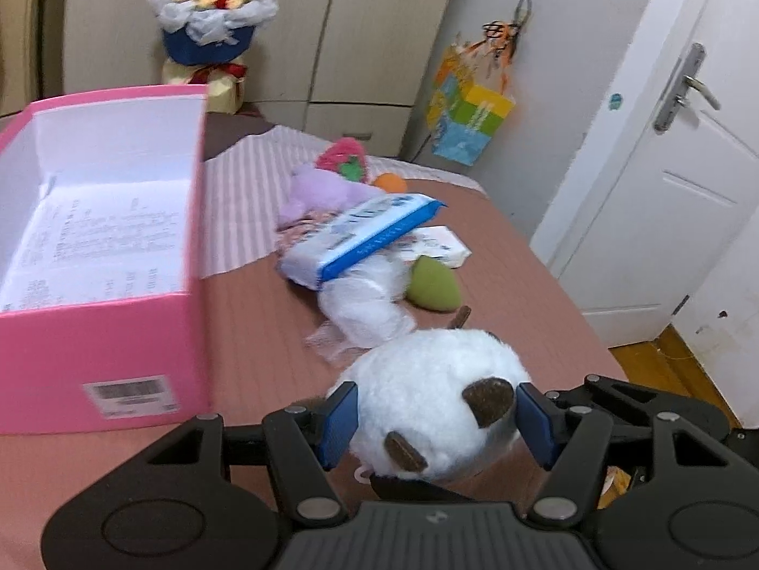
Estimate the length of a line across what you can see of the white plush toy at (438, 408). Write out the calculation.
Real size ≈ 6.0 cm
Opposite edges: (422, 330), (453, 478)
Apparent size = √((453 - 422)² + (478 - 330)²) = 151 px
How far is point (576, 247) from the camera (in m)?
0.919
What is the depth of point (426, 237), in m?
0.386
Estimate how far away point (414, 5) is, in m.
0.930
